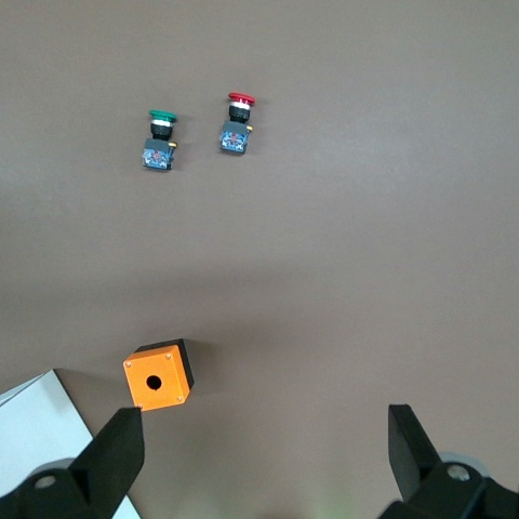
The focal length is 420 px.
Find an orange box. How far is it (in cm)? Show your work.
Position in the image: (158, 375)
Edges: (127, 384), (188, 370)
Apparent size = √((188 − 127)² + (384 − 370)²) = 63 px
True size ≈ 8.6 cm
Depth = focal length × true size / apparent size = 420 × 8.6 / 63 = 57.3 cm
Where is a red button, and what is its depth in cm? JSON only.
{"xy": [237, 120], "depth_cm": 58.6}
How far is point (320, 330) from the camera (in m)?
0.65
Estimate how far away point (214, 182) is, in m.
0.61
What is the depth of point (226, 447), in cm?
67.4
